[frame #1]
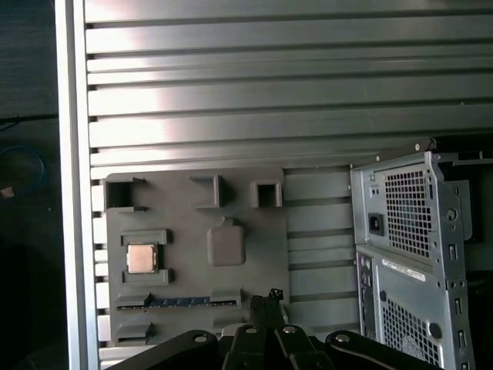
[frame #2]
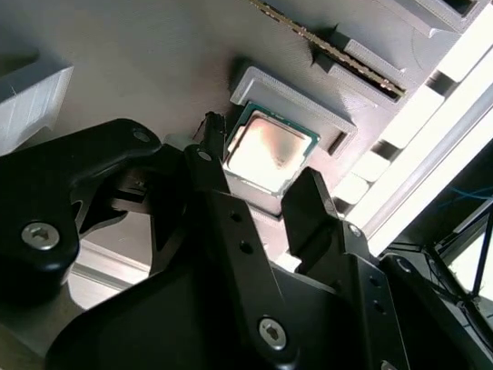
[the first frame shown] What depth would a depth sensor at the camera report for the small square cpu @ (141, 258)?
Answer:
approximately 14.1 inches
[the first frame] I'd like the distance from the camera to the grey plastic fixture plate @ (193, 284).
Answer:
approximately 14.6 inches
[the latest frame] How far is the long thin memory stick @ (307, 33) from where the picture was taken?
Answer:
approximately 5.1 inches
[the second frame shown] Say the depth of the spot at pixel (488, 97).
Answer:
approximately 7.0 inches
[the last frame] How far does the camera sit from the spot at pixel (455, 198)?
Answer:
approximately 48.2 inches
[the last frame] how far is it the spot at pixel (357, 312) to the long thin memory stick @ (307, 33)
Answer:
approximately 3.8 inches
